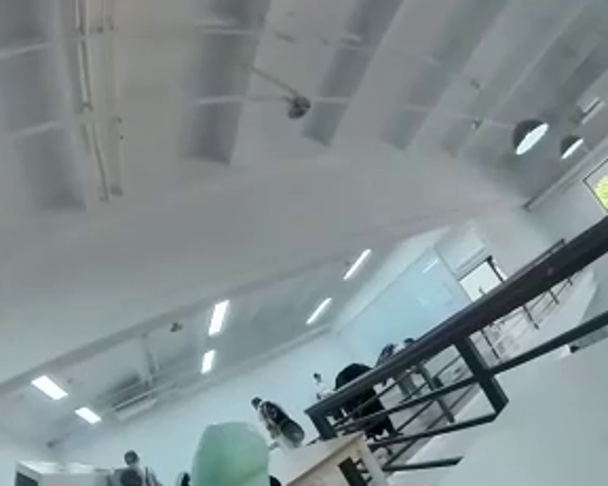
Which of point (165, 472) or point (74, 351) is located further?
point (165, 472)

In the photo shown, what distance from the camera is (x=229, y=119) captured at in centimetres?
344.7

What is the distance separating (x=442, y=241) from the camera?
281.33 inches

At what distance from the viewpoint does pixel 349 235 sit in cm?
414.7

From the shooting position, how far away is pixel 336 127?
4548 millimetres

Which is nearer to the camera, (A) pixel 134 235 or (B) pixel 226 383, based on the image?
(A) pixel 134 235

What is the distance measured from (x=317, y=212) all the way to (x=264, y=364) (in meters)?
4.41

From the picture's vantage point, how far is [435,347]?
4.482ft

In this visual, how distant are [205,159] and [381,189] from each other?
2515 mm

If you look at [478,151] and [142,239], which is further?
[478,151]

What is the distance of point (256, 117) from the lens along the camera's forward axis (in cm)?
372.8

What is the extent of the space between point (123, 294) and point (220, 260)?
1.02 metres

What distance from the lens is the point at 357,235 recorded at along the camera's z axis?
418.6 centimetres

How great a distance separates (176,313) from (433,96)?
481.1cm

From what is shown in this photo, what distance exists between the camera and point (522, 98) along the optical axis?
572.7 centimetres

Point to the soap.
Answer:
[231, 461]

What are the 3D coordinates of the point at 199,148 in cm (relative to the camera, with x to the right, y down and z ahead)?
(-113.4, -108.1, 356.6)

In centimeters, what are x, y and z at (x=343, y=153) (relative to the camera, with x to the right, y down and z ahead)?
(57.4, -134.1, 489.3)
